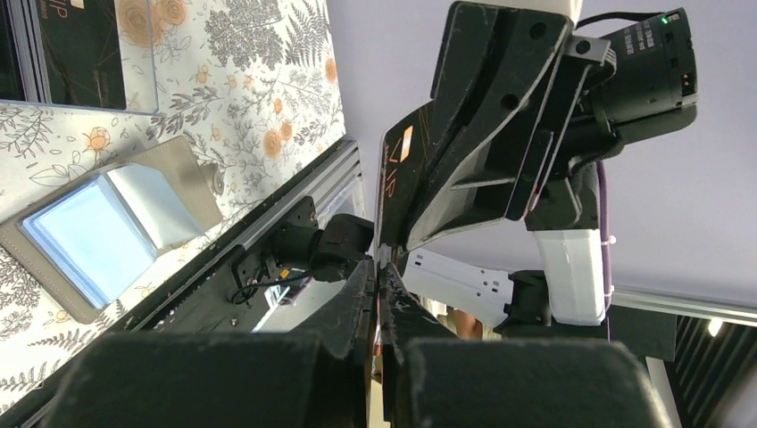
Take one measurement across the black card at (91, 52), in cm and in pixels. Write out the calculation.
True size ~ 5.0 cm
Edge pixels: (46, 58), (118, 50)
Apparent size = sqrt((118 - 46)**2 + (58 - 50)**2) = 72 px
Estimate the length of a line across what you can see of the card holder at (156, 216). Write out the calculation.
True size ~ 9.7 cm
Edge pixels: (84, 175), (152, 261)
Apparent size = sqrt((152 - 84)**2 + (261 - 175)**2) = 110 px
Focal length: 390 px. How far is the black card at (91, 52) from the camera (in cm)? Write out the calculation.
Depth = focal length * true size / apparent size = 390 * 5.0 / 72 = 27.1 cm
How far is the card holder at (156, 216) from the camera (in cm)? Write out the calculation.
Depth = focal length * true size / apparent size = 390 * 9.7 / 110 = 34.4 cm
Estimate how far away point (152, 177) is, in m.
0.33
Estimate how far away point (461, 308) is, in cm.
49.3
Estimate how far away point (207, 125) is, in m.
0.43
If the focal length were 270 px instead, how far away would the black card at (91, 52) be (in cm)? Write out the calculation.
Depth = focal length * true size / apparent size = 270 * 5.0 / 72 = 18.8 cm
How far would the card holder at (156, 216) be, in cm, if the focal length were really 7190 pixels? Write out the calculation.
Depth = focal length * true size / apparent size = 7190 * 9.7 / 110 = 634.0 cm
